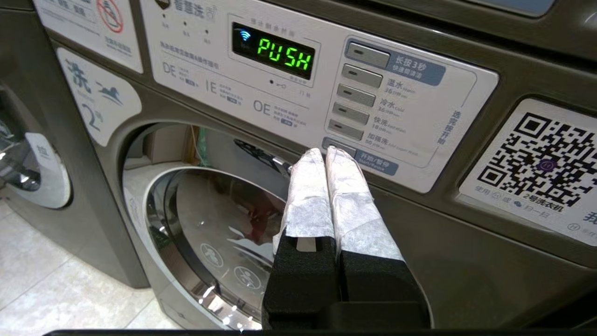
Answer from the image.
**Please tell me the depth of the point at (x=253, y=110) as seen from the camera. In cm, please. Number only.**
25.7

**Which is the more faraway one, the point at (x=93, y=215) or the point at (x=133, y=59)?**
point at (x=93, y=215)

**What's the straight distance from the point at (x=461, y=31) over to the point at (x=36, y=283), in cm? Number only.**
129.0

**How far away does the point at (x=36, y=283) sit from the point where this was shot, in cm? Number only.**
95.3

**Can you tell me which is farther away, the point at (x=461, y=31) or the point at (x=307, y=119)?**
point at (x=307, y=119)

**How far into the scene is the point at (x=268, y=94), counting from the camera, in cm? Number only.**
23.9

**In three-dimensional space, how far apart are the point at (x=133, y=59) and the point at (x=268, y=94), in cm? Number only.**
15.2

